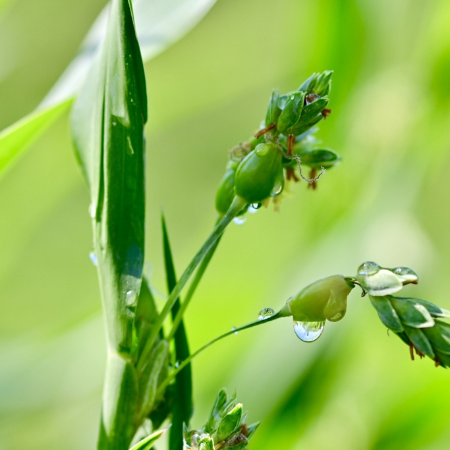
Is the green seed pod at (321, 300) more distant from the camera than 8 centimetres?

Yes.

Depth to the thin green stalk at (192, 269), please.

14.0 centimetres.

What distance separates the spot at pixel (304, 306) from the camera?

14.5 centimetres.

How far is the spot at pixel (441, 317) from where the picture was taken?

14.9 centimetres.

